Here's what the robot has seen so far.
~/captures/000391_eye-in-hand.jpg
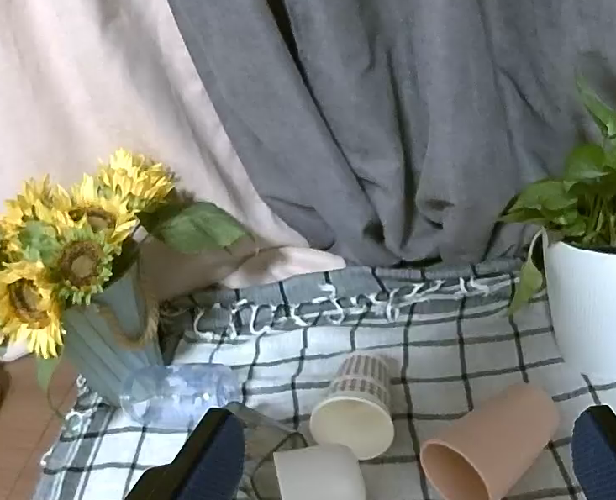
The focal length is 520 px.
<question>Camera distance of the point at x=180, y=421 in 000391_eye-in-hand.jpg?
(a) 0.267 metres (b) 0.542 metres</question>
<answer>b</answer>
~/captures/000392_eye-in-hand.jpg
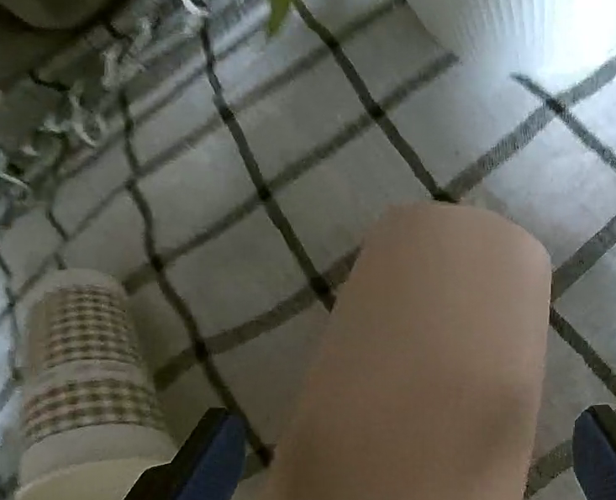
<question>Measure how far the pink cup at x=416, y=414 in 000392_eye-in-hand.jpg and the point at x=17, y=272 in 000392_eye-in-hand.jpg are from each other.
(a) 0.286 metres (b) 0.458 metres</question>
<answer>a</answer>
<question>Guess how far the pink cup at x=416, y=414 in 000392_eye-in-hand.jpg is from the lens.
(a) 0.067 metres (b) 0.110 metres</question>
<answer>b</answer>
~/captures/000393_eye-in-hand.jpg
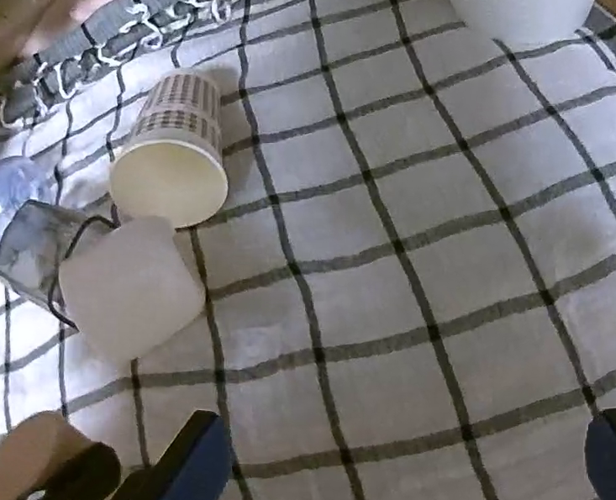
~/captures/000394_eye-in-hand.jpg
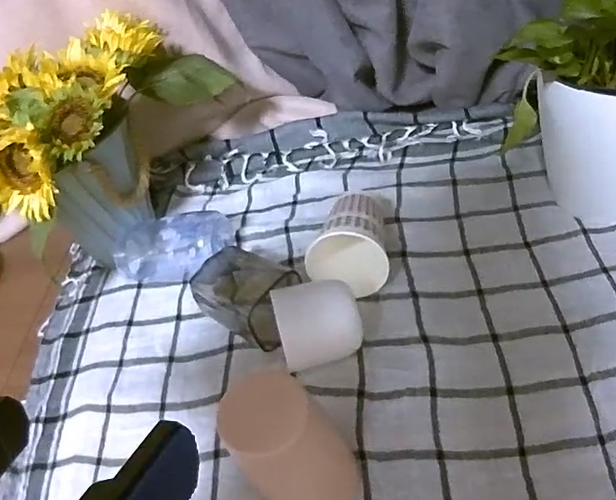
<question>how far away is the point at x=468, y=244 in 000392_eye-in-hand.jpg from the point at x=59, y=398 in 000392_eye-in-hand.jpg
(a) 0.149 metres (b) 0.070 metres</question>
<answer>a</answer>
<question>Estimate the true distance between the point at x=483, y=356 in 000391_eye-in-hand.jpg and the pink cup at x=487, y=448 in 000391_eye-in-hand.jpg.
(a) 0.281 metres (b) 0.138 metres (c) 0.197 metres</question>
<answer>c</answer>
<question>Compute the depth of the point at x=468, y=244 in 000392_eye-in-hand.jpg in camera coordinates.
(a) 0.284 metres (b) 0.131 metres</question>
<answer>b</answer>
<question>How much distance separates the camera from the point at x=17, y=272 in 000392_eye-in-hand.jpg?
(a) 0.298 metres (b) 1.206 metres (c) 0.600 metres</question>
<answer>a</answer>
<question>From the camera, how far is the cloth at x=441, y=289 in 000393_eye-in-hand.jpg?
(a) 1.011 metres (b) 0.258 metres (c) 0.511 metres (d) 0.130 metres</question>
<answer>b</answer>
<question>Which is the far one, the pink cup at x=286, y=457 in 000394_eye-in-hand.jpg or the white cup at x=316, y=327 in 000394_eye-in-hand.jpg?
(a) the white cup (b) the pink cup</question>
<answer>a</answer>
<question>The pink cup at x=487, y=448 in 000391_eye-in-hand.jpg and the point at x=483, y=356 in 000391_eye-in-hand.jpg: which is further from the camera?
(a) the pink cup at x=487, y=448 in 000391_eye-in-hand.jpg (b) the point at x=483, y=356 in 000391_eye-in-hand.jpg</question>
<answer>b</answer>
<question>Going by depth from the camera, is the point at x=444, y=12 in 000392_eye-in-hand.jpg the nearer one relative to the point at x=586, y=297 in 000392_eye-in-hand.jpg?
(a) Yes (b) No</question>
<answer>b</answer>
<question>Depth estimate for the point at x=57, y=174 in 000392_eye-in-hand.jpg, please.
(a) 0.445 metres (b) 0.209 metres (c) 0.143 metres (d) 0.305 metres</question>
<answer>d</answer>
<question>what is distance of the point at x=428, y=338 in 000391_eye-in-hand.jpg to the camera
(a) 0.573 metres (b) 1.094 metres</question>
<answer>a</answer>
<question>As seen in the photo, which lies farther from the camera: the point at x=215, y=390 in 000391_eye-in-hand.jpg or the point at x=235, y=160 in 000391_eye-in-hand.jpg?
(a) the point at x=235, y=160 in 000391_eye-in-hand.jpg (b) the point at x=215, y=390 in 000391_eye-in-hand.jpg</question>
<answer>a</answer>
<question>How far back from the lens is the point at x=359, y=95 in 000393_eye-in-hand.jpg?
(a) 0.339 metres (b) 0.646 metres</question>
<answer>a</answer>
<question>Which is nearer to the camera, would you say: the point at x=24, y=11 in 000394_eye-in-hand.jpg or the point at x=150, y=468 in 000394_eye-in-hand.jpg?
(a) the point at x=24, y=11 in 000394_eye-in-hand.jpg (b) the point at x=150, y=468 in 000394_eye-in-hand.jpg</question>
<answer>b</answer>
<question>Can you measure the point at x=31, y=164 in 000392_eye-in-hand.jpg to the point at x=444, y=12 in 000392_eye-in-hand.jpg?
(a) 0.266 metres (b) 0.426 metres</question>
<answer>a</answer>
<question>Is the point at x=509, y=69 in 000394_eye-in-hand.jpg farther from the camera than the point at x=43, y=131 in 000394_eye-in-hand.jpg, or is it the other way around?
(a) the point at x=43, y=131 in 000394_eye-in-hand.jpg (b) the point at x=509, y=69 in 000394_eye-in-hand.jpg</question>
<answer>b</answer>
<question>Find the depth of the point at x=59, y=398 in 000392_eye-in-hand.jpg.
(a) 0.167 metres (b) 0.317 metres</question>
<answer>a</answer>
